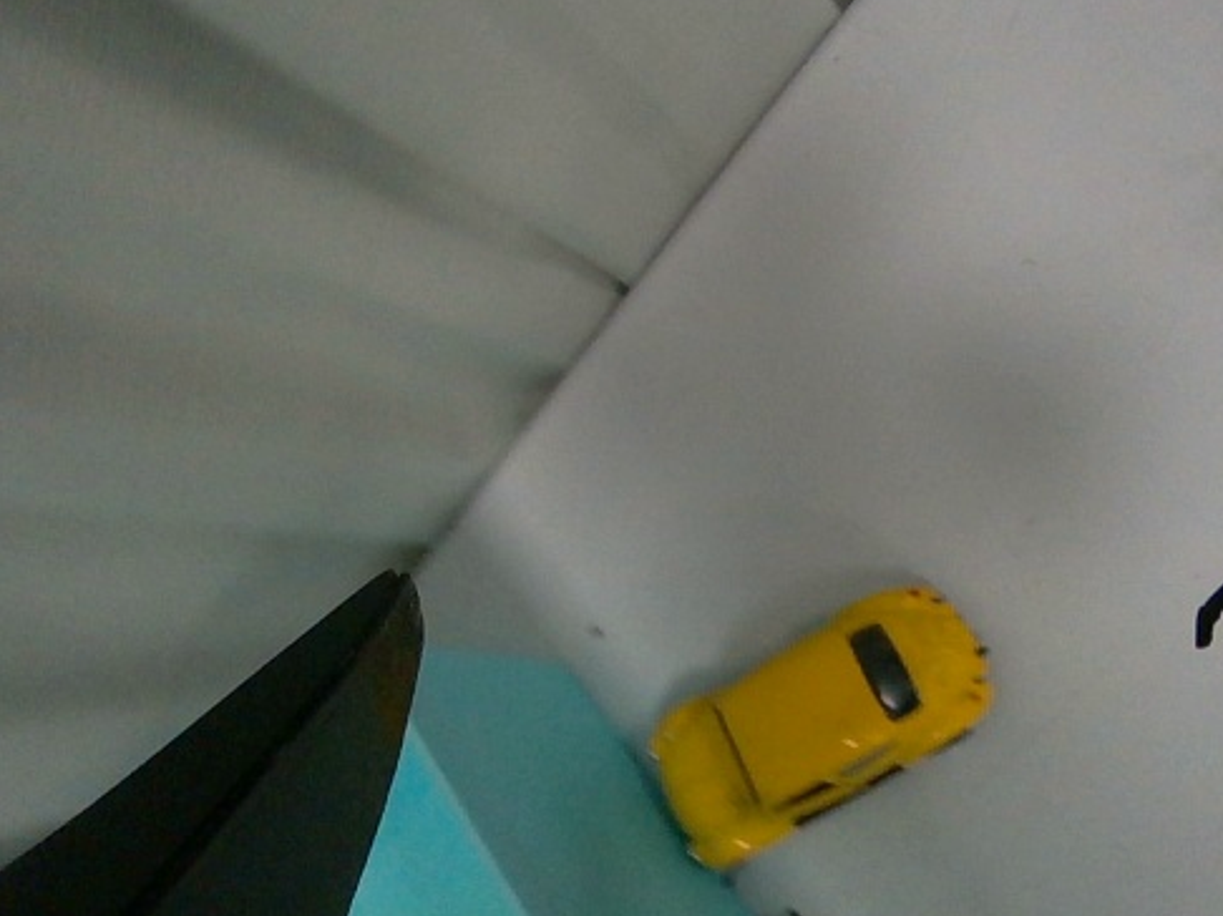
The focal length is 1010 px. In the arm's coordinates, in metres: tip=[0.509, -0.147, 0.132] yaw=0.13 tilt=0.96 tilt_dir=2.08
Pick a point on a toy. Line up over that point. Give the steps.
Toy: pixel (826, 726)
Where the gripper would land: (1098, 676)
Offset right in the image ≈ -0.064 m
Offset up in the image ≈ -0.014 m
Image right, in the arm's axes = (cos(yaw), sin(yaw)) = (cos(0.13), sin(0.13)) = (0.992, 0.130)
Image up, in the arm's axes = (-sin(yaw), cos(yaw)) = (-0.130, 0.992)
Move = offset right × image right + offset up × image up = -0.064 × (0.992, 0.130) + (-0.014) × (-0.130, 0.992) = (-0.062, -0.022) m
New position = tip + move = (0.509, -0.147) + (-0.062, -0.022) = (0.447, -0.169) m
Distance to move = √((-0.062)² + (-0.022)²) = 0.066 m
Lined up already (within 0.02 m)? 0.066 ≥ 0.02, so no
